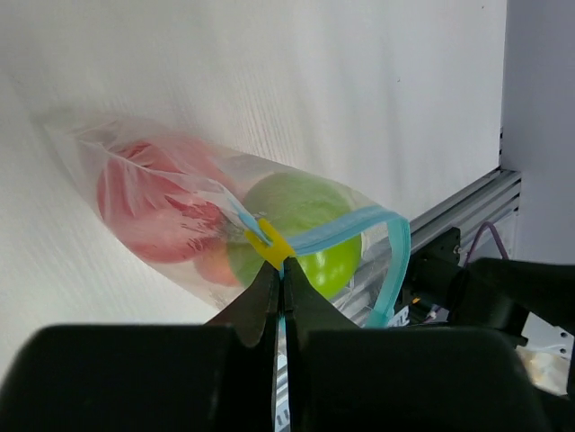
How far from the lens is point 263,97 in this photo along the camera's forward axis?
0.310 meters

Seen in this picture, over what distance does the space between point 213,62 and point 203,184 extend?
13.7cm

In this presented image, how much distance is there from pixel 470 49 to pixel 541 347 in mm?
379

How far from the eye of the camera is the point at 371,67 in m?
0.373

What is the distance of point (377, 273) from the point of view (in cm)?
46.9

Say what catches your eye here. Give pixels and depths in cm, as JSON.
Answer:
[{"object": "zipper", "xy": [359, 224], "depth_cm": 17.4}, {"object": "yellow slider", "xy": [271, 248], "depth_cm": 15.0}]

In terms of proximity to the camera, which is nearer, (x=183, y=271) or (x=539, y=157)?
(x=183, y=271)

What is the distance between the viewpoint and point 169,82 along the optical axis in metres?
0.263

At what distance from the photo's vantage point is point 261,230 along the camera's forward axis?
0.530ft

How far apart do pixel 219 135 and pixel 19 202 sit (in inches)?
5.90

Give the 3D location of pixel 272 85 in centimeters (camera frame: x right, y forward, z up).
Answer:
(-1.5, 31.3, 12.0)

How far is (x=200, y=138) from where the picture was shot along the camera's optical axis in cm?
28.7

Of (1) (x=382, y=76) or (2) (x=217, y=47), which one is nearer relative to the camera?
(2) (x=217, y=47)

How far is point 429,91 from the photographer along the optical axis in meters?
0.438

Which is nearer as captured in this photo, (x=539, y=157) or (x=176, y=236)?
(x=176, y=236)

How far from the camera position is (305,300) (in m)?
0.094

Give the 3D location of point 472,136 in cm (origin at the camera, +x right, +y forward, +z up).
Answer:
(27.5, 52.1, 12.4)

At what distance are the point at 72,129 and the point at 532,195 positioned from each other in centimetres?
72.3
